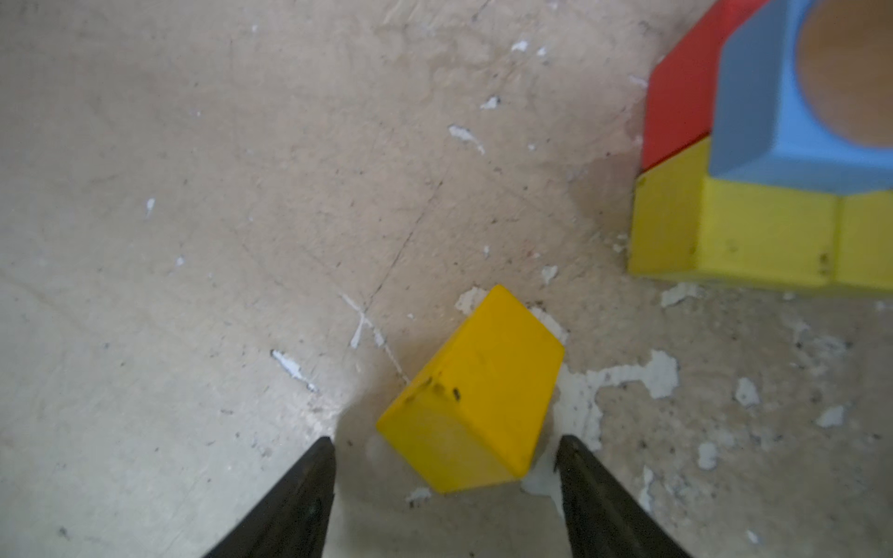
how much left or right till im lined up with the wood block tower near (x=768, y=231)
Right 7.3cm.
